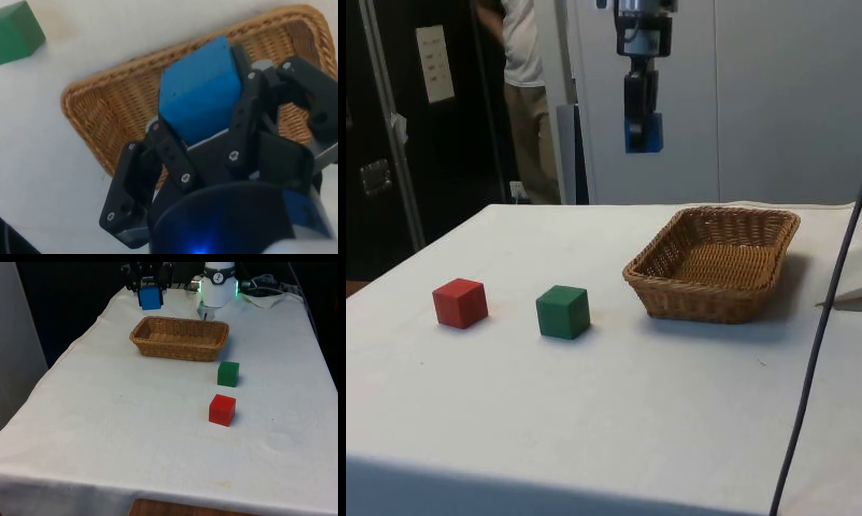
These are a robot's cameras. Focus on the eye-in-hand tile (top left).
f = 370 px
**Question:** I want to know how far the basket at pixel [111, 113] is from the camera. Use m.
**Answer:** 0.498 m

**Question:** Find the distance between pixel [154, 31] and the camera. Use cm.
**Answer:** 44.3 cm

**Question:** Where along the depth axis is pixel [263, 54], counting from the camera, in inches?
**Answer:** 17.4 in

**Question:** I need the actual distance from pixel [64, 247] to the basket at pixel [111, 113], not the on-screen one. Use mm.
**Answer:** 352 mm

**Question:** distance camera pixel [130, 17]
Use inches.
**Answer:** 17.1 in

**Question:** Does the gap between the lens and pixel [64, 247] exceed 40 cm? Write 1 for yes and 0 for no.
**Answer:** 1

